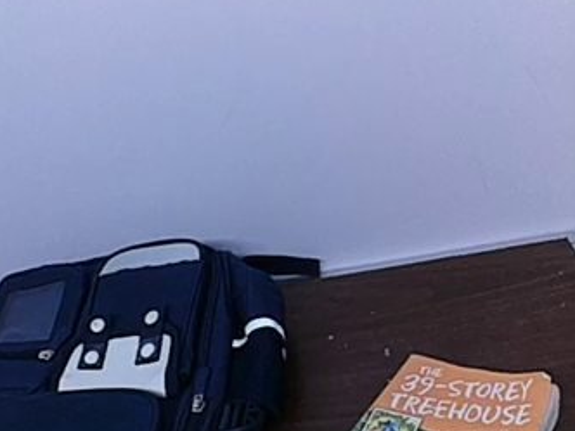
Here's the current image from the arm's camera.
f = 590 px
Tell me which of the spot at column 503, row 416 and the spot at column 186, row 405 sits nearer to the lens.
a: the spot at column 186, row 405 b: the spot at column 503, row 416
b: the spot at column 503, row 416

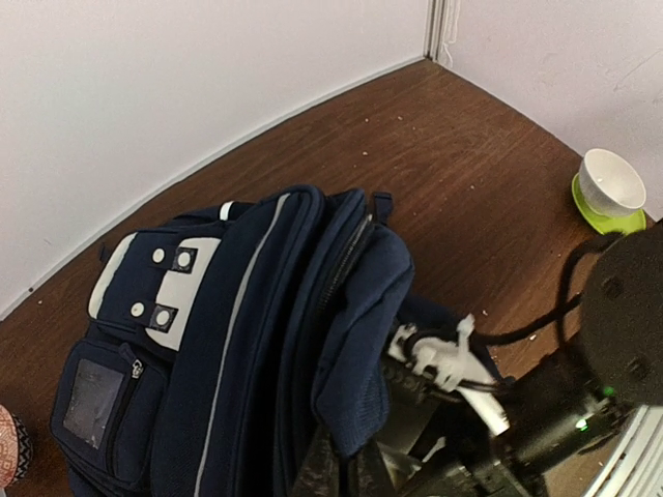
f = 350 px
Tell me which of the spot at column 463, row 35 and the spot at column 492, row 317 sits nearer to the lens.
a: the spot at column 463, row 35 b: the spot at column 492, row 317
b: the spot at column 492, row 317

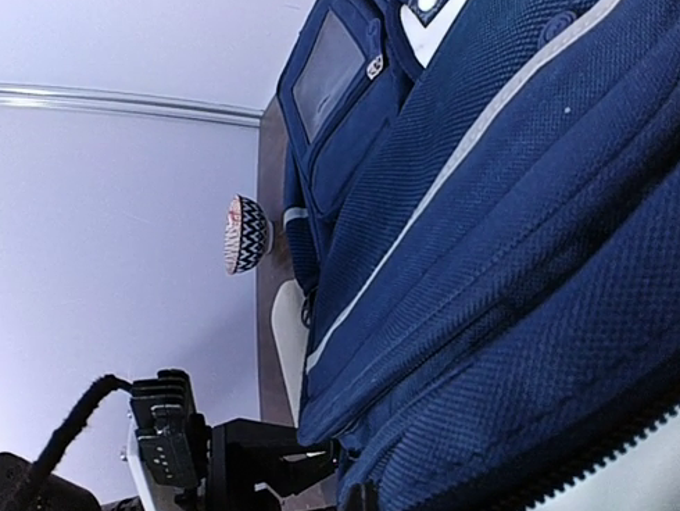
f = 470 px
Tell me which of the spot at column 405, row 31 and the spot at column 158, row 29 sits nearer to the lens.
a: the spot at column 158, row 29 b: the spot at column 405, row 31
b: the spot at column 405, row 31

